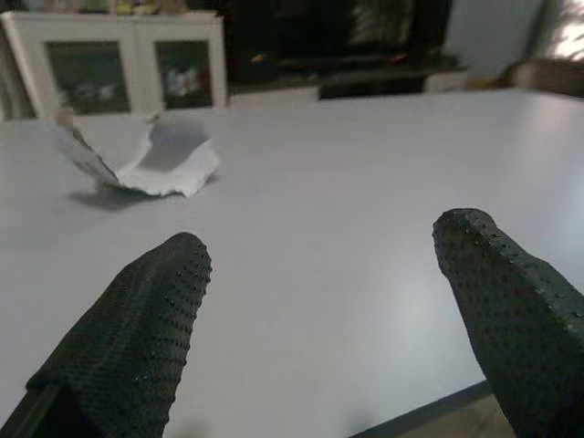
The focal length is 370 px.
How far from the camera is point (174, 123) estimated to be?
1.338 ft

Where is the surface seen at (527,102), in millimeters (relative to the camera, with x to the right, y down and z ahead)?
(532, -263, 839)

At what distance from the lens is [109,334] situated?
2.38 inches

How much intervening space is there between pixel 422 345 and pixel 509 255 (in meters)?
0.14

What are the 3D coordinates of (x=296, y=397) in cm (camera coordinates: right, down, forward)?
(0.1, 8.3, 17.1)

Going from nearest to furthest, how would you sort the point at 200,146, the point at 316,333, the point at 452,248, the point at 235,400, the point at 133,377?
the point at 133,377
the point at 452,248
the point at 235,400
the point at 316,333
the point at 200,146

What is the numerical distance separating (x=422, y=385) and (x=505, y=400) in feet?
0.39

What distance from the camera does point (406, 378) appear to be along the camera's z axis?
18.2 cm

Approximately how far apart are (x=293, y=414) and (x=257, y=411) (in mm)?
16

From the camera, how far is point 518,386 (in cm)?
6.7

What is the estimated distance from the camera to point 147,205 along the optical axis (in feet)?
1.14

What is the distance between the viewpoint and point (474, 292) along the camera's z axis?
8.3 centimetres

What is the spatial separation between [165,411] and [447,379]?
0.507 feet

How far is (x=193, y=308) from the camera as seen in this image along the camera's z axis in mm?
93

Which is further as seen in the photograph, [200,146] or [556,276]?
[200,146]

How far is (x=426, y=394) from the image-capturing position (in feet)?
0.57

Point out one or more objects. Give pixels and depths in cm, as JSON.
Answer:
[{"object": "paper", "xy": [146, 158], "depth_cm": 43.9}]

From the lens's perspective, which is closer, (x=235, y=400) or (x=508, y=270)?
(x=508, y=270)
